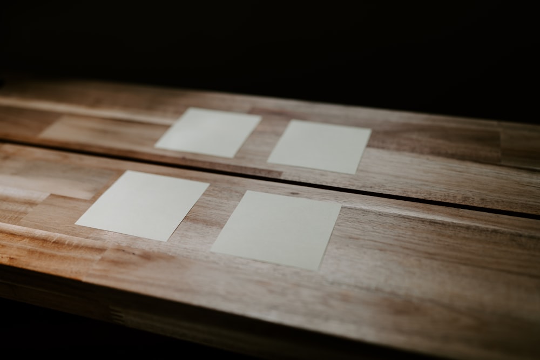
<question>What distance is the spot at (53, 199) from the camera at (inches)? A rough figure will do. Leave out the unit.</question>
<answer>21</answer>
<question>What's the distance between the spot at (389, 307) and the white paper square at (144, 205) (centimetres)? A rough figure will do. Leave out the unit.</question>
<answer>21</answer>
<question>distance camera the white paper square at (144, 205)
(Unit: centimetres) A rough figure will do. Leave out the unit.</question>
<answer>52</answer>
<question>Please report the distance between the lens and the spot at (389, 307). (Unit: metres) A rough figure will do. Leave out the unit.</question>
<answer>0.43</answer>
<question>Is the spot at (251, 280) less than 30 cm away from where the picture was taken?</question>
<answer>No.</answer>
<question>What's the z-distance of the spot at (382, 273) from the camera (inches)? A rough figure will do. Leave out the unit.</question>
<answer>18</answer>
